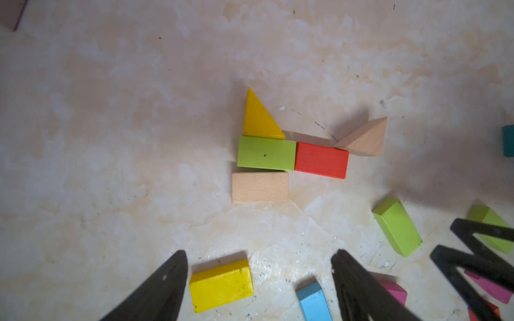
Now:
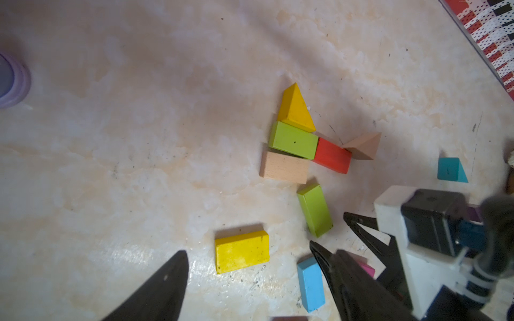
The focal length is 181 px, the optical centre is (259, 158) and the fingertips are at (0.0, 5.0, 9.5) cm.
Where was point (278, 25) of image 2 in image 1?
[226, 23]
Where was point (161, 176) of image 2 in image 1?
[126, 218]
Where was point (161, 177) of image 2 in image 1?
[126, 219]
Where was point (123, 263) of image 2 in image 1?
[106, 305]
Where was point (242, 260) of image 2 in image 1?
[221, 296]
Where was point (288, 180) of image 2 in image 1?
[264, 201]
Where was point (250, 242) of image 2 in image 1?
[227, 276]
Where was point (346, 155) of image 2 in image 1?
[341, 155]
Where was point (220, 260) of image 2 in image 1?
[196, 298]
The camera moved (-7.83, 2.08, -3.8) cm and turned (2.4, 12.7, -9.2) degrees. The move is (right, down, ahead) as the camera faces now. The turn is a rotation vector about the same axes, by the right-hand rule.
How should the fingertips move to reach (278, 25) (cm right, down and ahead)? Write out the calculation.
Match in image 1: (226, 23)
Lens distortion: small
With the camera's turn undone = (226, 23) rotated by (-2.4, -12.7, 9.2) degrees = (207, 21)
Shift in x = 207 - 278 = -71 px
Pixels from centre = 207 - 259 = -52 px
Depth = (focal length * move right - pixels from centre * move ahead) / shift = (181 * (-7.83) - (-52) * (-3.8)) / (-71) = (-1417.23 - 197.6) / (-71) = -1614.83 / (-71) = 22.7 cm
Right of the camera ~ 2.3 cm
Down from the camera ~ -15.6 cm
From the fingertips = (right, down, depth) - fingertips = (2.3, -15.6, 22.7) - (0.0, 5.0, 9.5) = (2.3, -20.6, 13.2) cm
Between the fingers? no
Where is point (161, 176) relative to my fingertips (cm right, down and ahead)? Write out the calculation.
Match in image 1: (126, 218)
Lens distortion: small
With the camera's turn undone = (126, 218) rotated by (-2.4, -12.7, 9.2) degrees = (36, 210)
Shift in x = 36 - 161 = -125 px
Pixels from centre = 36 - 259 = -223 px
Depth = (focal length * move right - pixels from centre * move ahead) / shift = (181 * (-7.83) - (-223) * (-3.8)) / (-125) = (-1417.23 - 847.4) / (-125) = -2264.63 / (-125) = 18.1 cm
Right of the camera = (x - centre x) * depth / focal length = (161 - 259) * 18.1 / 181 = -9.8 cm
Down from the camera = (y - centre y) * depth / focal length = (176 - 158) * 18.1 / 181 = 1.8 cm
From the fingertips = (right, down, depth) - fingertips = (-9.8, 1.8, 18.1) - (0.0, 5.0, 9.5) = (-9.8, -3.2, 8.6) cm
Between the fingers? no
